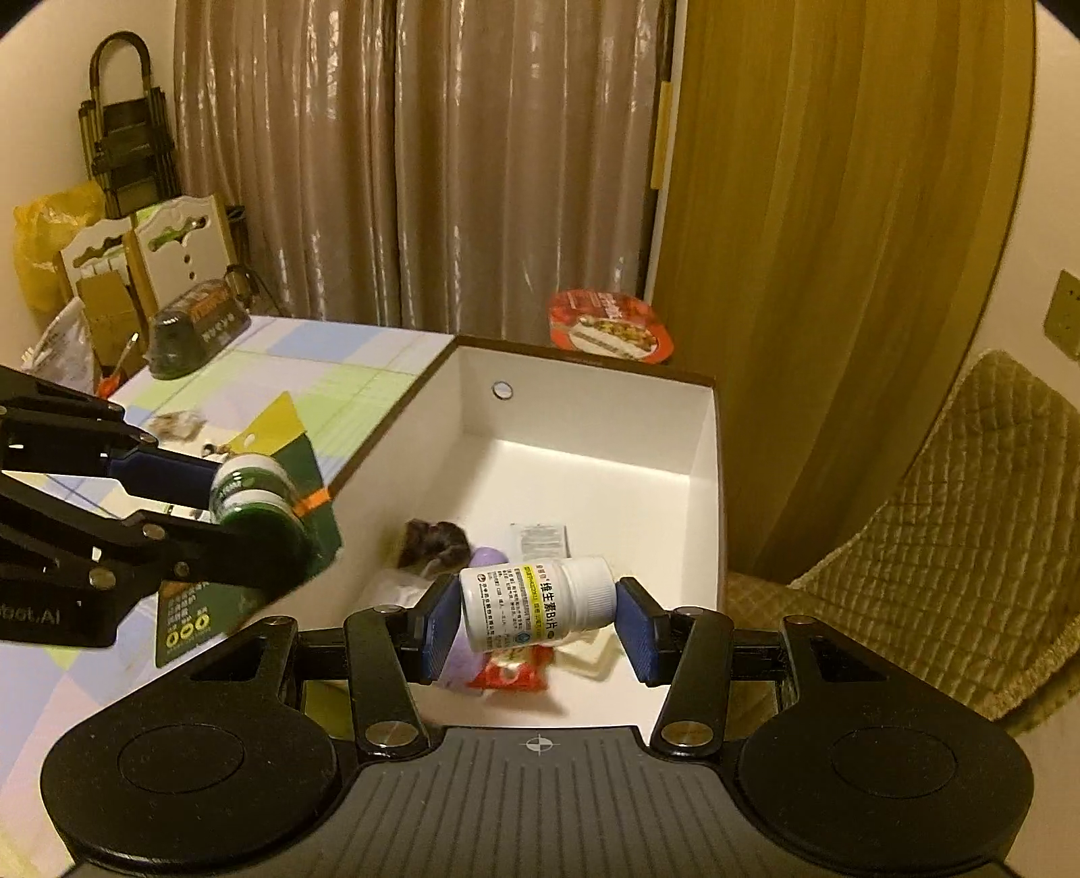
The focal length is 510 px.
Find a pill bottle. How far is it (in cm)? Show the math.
Position in the image: (541, 602)
Endpoints: (464, 612), (615, 594)
Size in the image = sqrt((615 - 464)^2 + (612 - 594)^2) = 152 px
Real size ≈ 4.0 cm
Distance from the camera = focal length * real size / size in the image = 510 * 4.0 / 152 = 13.4 cm
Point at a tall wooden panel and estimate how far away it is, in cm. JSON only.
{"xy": [844, 223], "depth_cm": 48.8}
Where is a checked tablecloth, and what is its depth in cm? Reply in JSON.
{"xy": [325, 379], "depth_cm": 59.8}
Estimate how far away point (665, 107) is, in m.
0.732
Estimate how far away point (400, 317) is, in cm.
162.4
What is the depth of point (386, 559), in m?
0.377
